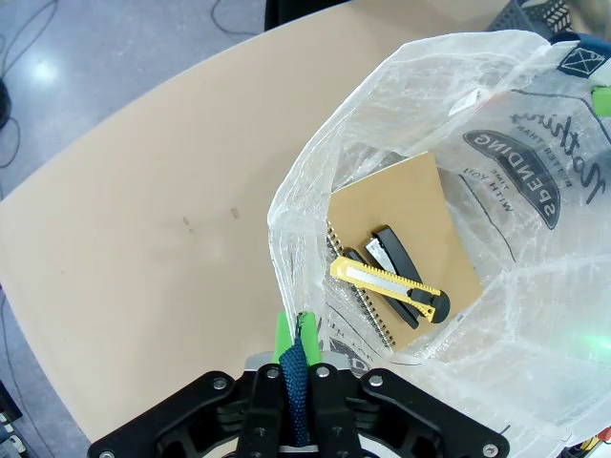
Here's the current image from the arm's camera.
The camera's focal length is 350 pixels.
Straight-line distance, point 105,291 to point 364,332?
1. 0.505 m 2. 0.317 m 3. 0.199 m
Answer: 2.
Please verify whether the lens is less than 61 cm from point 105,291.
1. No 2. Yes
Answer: 2.
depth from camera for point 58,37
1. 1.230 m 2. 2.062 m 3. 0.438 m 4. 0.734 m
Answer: 1.
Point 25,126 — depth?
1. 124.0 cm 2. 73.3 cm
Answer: 1.
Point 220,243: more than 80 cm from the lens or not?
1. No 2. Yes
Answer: 1.
